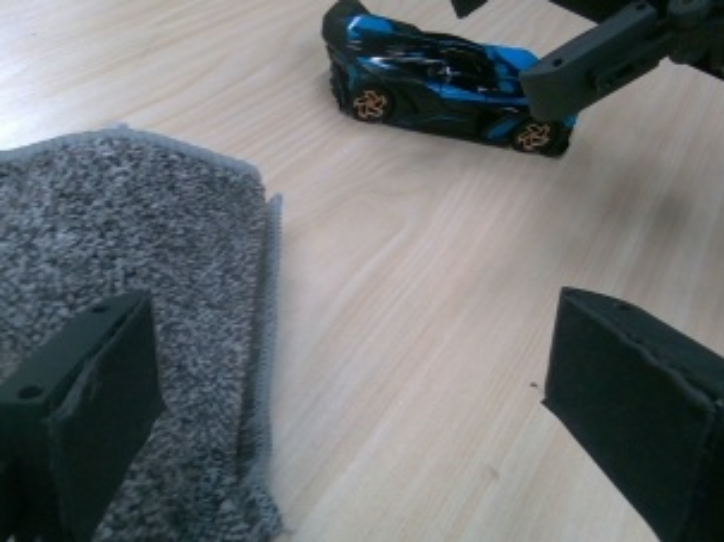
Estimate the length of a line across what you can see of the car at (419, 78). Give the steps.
Real size ≈ 13.6 cm
Opposite edges: (329, 52), (574, 123)
Size in the image = √((574 - 329)² + (123 - 52)²) = 255 px
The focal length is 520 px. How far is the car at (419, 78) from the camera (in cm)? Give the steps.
Depth = focal length · real size / size in the image = 520 · 13.6 / 255 = 27.7 cm
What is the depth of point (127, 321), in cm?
8.8
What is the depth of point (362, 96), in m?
0.267
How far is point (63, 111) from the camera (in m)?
0.244
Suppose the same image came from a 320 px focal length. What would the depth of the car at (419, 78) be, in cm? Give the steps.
Depth = focal length · real size / size in the image = 320 · 13.6 / 255 = 17.1 cm
